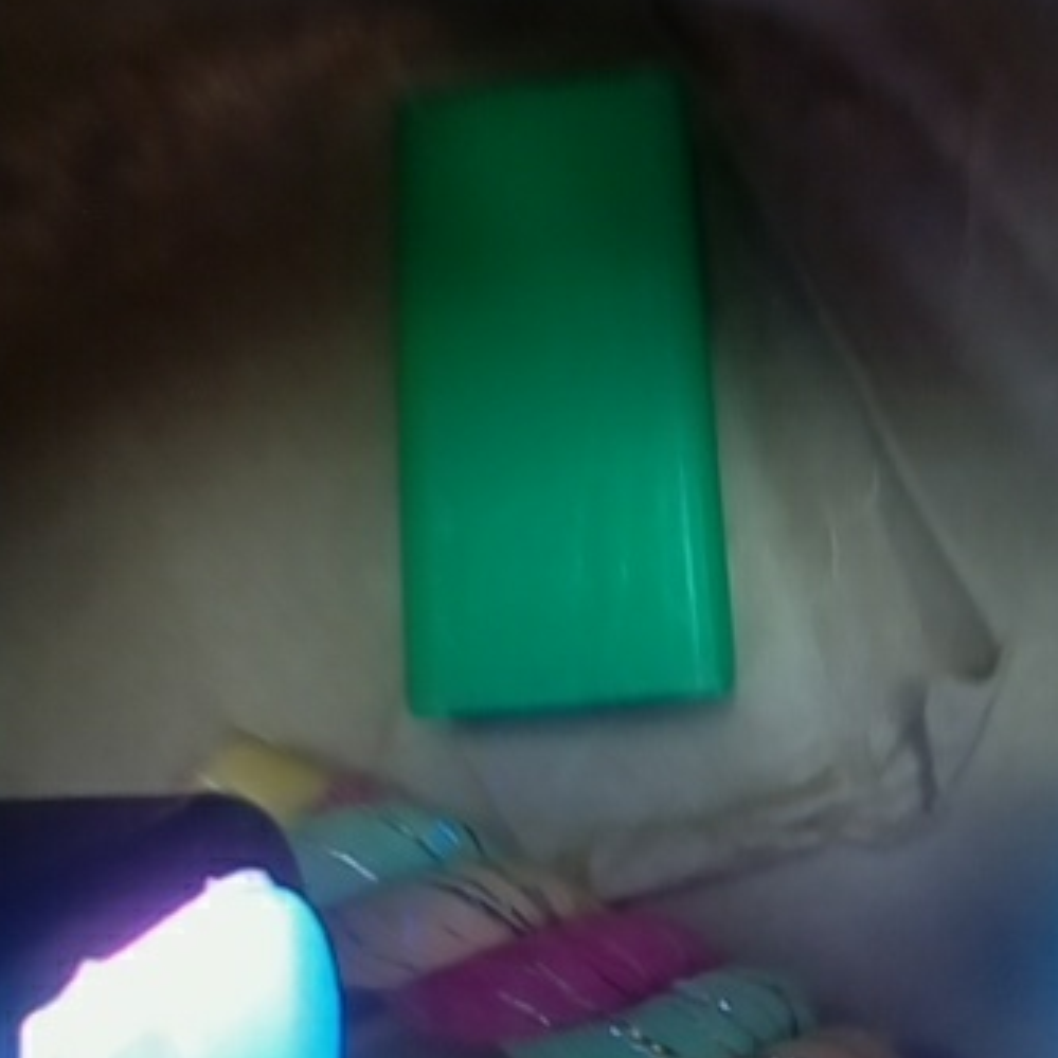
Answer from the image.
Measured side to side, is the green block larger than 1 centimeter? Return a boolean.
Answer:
true
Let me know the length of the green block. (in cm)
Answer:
about 6.0 centimeters
